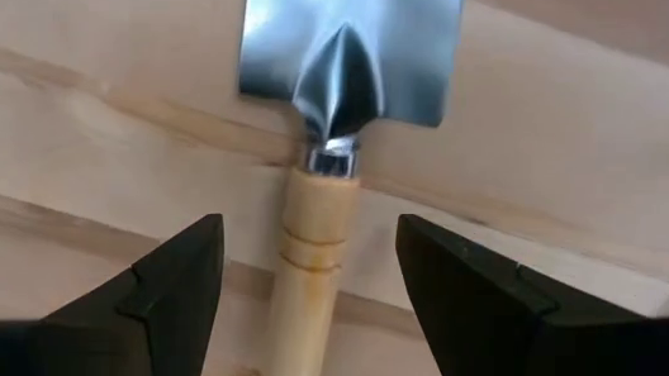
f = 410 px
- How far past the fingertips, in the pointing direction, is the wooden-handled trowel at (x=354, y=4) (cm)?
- 1.2 cm
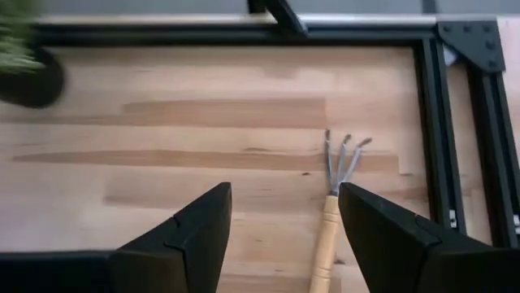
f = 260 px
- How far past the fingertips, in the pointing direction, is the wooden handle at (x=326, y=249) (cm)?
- 10.9 cm
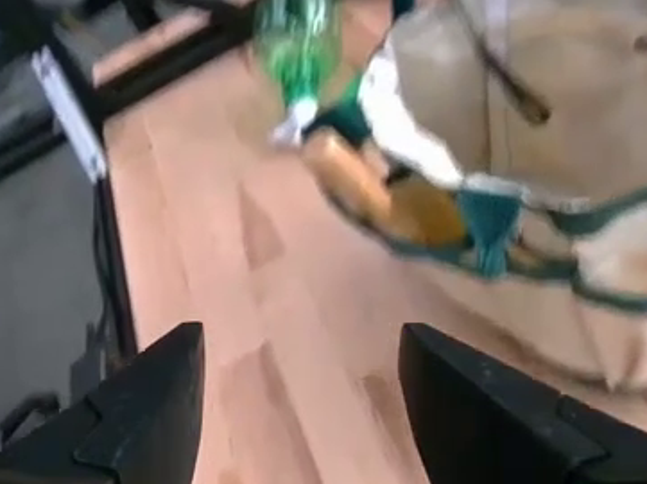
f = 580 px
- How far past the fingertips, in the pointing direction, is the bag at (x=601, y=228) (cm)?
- 10.2 cm
